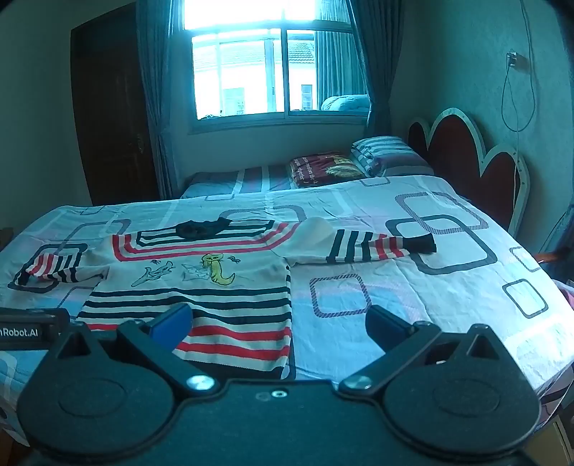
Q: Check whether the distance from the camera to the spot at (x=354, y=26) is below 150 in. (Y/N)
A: Y
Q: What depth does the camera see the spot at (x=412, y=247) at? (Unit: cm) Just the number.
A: 57.2
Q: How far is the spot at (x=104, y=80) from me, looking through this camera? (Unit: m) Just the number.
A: 1.733
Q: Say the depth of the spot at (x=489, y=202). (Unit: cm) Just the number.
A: 125.6
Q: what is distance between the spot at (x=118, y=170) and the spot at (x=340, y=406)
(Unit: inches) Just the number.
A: 110.1
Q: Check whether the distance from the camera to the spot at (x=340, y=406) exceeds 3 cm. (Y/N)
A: Y
